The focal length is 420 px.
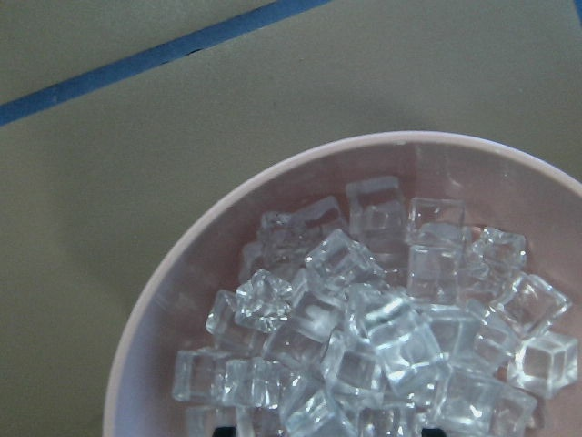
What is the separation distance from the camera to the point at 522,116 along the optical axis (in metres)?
0.234

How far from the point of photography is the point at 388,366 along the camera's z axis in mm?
149

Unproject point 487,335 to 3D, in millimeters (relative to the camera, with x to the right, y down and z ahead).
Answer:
(86, 52, 185)

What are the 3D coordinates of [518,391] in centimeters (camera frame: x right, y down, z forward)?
(10.1, 7.7, 18.6)

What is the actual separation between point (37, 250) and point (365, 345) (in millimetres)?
179

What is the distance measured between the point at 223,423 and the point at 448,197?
0.140 meters

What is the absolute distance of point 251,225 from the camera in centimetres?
17.7

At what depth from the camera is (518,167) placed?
0.460 ft

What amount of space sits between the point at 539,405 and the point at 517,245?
75 mm

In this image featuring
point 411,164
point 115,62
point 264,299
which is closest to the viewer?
point 411,164

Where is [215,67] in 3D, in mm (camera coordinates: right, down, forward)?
(-41, -80, 225)

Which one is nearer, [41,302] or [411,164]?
[411,164]

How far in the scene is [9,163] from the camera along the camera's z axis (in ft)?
0.732

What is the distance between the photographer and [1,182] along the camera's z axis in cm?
22.4

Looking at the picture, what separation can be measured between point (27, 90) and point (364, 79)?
0.179 meters

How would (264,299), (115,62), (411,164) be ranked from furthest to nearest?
(115,62), (264,299), (411,164)

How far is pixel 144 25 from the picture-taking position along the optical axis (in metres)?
0.223

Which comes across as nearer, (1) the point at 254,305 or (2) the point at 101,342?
(1) the point at 254,305

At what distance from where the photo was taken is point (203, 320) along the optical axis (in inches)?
7.49

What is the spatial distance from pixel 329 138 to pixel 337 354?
0.114 m

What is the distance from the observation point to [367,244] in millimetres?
184

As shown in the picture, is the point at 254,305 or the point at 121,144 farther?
the point at 121,144

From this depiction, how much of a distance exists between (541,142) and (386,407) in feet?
0.553
